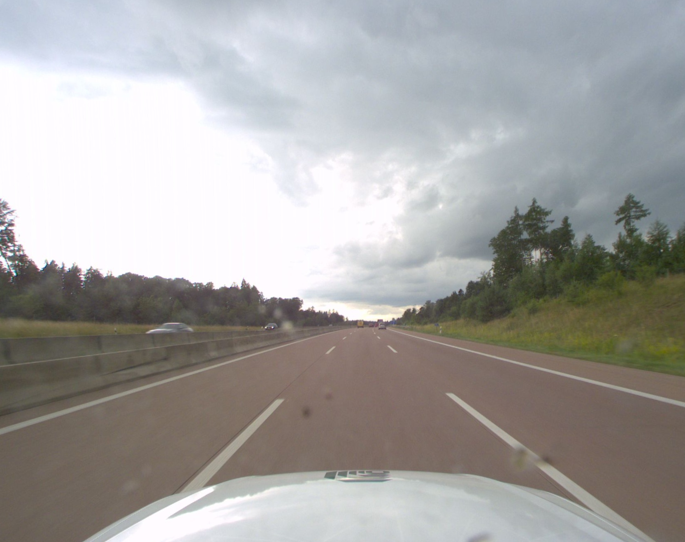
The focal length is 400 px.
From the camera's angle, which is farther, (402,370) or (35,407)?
(402,370)

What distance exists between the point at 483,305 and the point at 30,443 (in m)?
44.5

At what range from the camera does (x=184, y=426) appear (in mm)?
5857

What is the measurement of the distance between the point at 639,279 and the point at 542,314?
8687 millimetres

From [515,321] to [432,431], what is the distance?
34453 millimetres

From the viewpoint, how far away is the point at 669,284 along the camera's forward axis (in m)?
23.8

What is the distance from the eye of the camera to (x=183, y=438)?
17.0ft

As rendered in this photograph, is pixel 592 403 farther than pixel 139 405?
No

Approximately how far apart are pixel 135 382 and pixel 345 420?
7242mm

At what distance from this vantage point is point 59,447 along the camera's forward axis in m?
4.86

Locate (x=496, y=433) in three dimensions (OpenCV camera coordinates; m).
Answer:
(2.08, 2.16, 5.10)

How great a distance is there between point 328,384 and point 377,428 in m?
4.17

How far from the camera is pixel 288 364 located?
1466 cm

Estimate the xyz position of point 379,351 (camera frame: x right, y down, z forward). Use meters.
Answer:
(1.99, 4.21, 20.63)

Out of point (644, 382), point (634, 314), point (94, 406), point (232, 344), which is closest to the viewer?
point (94, 406)

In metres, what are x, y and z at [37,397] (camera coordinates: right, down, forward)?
(-5.88, 2.42, 7.60)

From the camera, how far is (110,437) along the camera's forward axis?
527 centimetres

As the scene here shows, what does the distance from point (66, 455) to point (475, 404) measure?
243 inches

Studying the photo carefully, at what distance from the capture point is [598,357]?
1460 cm

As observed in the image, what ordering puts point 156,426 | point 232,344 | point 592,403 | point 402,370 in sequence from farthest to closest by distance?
point 232,344 > point 402,370 > point 592,403 > point 156,426

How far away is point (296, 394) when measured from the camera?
8.19 m

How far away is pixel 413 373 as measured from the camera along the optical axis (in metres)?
11.3

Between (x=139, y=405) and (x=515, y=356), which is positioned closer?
(x=139, y=405)
